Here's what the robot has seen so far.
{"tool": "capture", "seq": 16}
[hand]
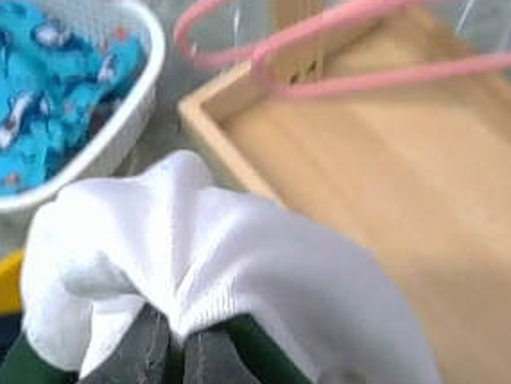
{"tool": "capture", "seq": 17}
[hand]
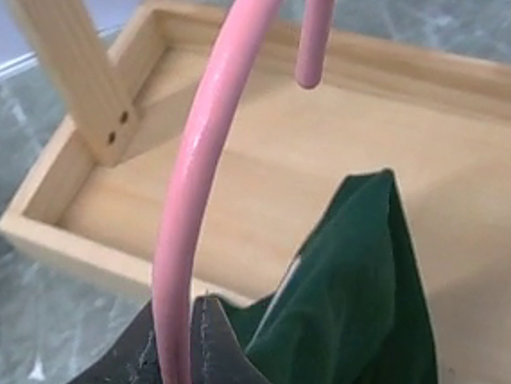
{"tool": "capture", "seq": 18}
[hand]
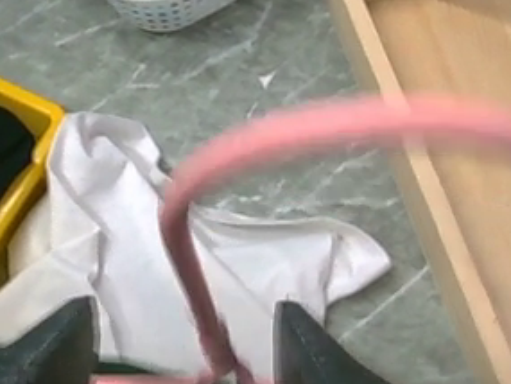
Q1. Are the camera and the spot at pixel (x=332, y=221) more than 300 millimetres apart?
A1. Yes

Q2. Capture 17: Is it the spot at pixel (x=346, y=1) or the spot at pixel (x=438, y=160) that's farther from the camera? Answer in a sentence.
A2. Measured from the camera, the farther of the spot at pixel (x=346, y=1) and the spot at pixel (x=438, y=160) is the spot at pixel (x=346, y=1).

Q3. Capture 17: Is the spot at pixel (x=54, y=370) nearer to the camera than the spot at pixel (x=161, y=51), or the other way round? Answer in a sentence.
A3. Comparing how far the spot at pixel (x=161, y=51) and the spot at pixel (x=54, y=370) are from the camera, the nearer is the spot at pixel (x=54, y=370).

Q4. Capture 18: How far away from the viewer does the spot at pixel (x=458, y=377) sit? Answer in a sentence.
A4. The depth of the spot at pixel (x=458, y=377) is 528 millimetres.

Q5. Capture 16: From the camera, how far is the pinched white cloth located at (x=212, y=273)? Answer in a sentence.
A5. The distance between the camera and the pinched white cloth located at (x=212, y=273) comes out to 131 millimetres.

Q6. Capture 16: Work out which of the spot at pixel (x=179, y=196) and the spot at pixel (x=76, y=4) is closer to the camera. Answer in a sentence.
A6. Of the two, the spot at pixel (x=179, y=196) and the spot at pixel (x=76, y=4), the one nearest the camera is the spot at pixel (x=179, y=196).

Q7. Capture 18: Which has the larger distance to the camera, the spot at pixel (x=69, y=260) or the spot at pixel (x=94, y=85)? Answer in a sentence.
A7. Of the spot at pixel (x=69, y=260) and the spot at pixel (x=94, y=85), the one sitting further away is the spot at pixel (x=94, y=85).

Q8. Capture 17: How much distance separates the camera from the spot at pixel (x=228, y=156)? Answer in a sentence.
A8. Measured from the camera, the spot at pixel (x=228, y=156) is 550 millimetres away.

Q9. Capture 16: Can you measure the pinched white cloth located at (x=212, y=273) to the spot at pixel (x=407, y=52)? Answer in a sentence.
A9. The segment joining the pinched white cloth located at (x=212, y=273) and the spot at pixel (x=407, y=52) has a length of 601 millimetres.

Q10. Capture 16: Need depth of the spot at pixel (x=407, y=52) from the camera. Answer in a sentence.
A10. In camera coordinates, the spot at pixel (x=407, y=52) has a depth of 693 millimetres.

